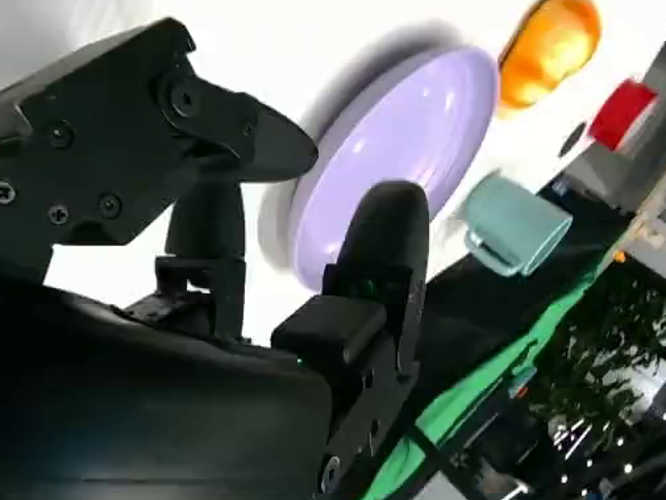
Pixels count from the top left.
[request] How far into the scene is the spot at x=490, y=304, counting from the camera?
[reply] 1040 millimeters
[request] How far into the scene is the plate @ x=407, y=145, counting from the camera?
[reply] 369 millimeters
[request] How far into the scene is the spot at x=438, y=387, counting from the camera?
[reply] 934 millimeters
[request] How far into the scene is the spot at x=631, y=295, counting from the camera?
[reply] 4392 millimeters
